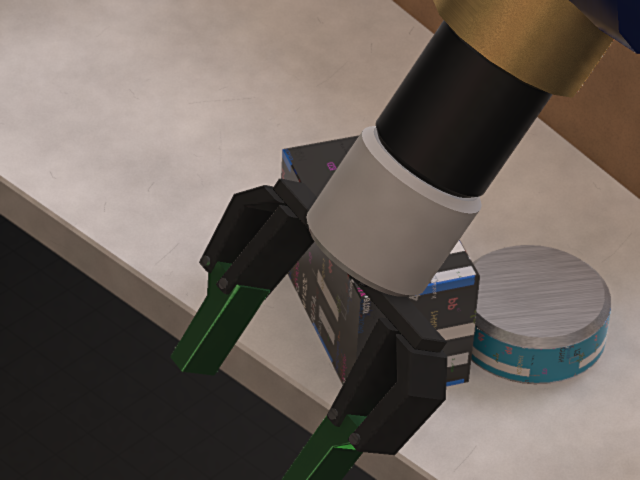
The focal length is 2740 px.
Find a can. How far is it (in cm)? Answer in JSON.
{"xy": [539, 315], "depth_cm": 149.7}
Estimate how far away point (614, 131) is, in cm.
162.8
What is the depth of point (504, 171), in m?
1.65
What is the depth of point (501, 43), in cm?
102.4
